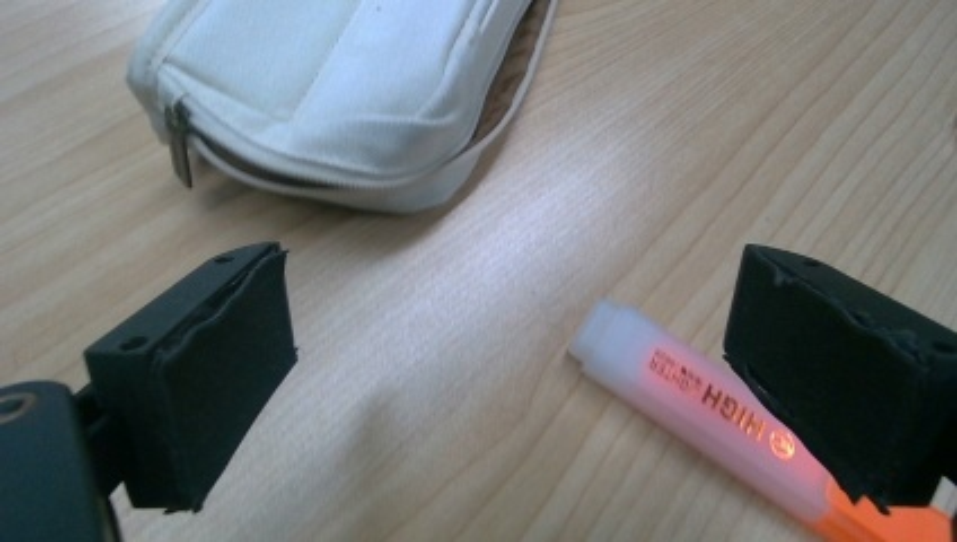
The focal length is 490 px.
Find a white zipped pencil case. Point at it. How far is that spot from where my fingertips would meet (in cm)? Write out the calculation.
Where the fingertips would meet: at (522, 280), depth ≈ 11.2 cm
White zipped pencil case: at (339, 91), depth ≈ 14.9 cm
Forward = object depth − fingertip depth = 14.9 − 11.2 = 3.7 cm
Right of the fingertips ≈ -5.2 cm
Down from the fingertips ≈ -5.7 cm
Total distance = √(forward² + right² + down²) = √(3.7² + (-5.2)² + (-5.7)²) = 8.6 cm
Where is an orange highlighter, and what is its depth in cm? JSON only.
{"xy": [698, 412], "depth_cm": 14.1}
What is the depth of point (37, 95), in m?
0.184
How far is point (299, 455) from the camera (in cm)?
14.0
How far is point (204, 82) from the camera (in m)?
0.146
